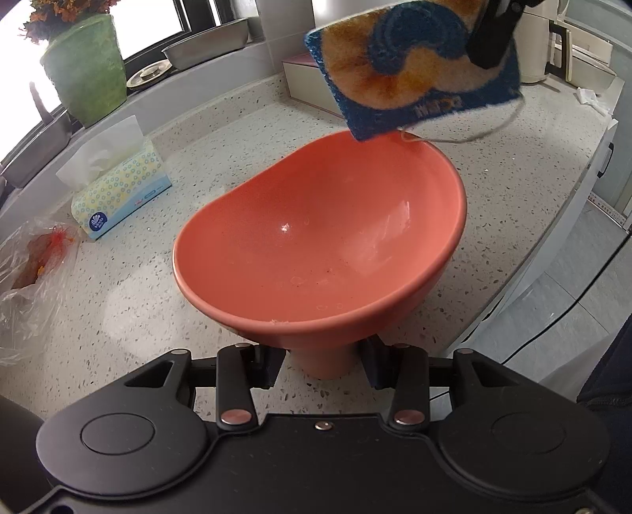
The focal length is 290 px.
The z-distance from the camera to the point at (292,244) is 175 mm.
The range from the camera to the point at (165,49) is 297 mm.
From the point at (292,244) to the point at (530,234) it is 195 mm.
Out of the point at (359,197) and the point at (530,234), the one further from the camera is the point at (530,234).
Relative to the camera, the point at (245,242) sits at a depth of 162 mm.
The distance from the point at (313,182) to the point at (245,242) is 55 mm.
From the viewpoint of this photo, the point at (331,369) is 156 mm away.
